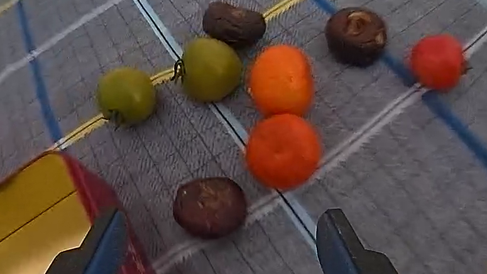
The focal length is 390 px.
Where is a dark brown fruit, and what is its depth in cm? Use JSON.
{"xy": [210, 208], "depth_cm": 18.1}
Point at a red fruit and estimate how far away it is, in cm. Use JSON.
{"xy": [437, 55], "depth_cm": 19.0}
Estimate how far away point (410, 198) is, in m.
0.18
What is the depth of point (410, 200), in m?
0.18
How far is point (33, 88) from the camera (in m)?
0.29
